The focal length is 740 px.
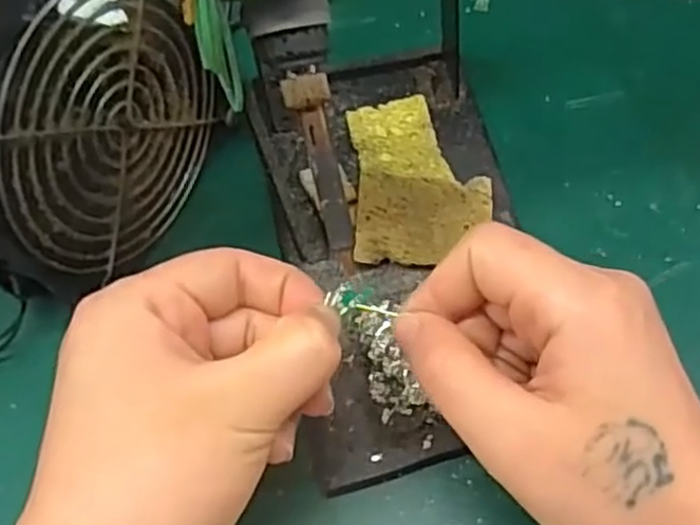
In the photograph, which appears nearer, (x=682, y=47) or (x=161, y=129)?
(x=161, y=129)

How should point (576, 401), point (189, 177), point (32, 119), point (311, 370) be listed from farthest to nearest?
point (189, 177)
point (32, 119)
point (311, 370)
point (576, 401)

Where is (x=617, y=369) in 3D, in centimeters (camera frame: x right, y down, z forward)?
(7.0, 2.8, 18.4)

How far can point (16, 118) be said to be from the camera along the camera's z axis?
24.5 centimetres

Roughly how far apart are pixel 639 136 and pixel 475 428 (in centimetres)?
20.4

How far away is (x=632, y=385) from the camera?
7.23 inches

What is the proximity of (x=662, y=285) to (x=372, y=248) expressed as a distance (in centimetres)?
12.4

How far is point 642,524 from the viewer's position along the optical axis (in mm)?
182

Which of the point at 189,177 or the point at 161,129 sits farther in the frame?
the point at 189,177

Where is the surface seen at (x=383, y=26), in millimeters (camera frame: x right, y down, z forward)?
(19, -121, 386)

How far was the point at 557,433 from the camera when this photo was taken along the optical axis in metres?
0.186

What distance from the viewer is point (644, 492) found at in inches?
7.14

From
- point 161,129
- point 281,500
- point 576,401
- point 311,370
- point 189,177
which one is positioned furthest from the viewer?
point 189,177

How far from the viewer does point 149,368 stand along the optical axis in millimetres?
209

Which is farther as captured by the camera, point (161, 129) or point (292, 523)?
point (161, 129)

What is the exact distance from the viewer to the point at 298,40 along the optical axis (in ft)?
0.664

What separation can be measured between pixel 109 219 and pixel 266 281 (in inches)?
3.57

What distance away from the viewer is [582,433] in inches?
7.23

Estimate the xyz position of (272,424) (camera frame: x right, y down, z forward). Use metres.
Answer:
(-0.020, 0.044, 0.208)

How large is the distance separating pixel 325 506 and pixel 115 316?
0.354 ft

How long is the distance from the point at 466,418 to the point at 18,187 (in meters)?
0.158

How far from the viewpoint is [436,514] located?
26.8 cm

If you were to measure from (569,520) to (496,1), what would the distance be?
28.3 centimetres
